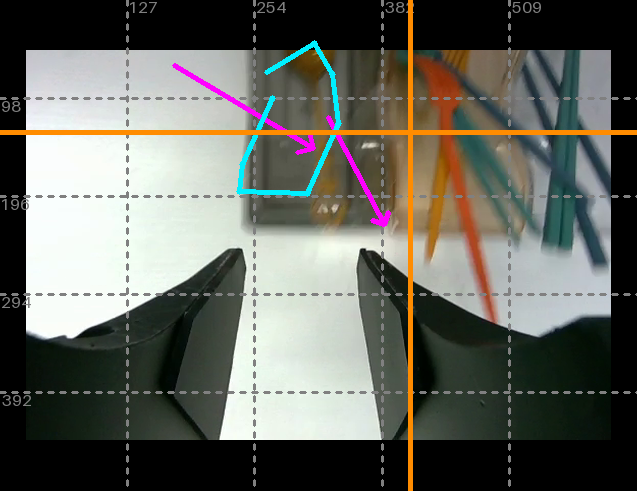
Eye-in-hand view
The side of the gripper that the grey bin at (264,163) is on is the left.
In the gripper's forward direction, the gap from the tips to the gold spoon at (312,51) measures 16 centimeters.
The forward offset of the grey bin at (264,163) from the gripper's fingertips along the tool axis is 12 centimeters.
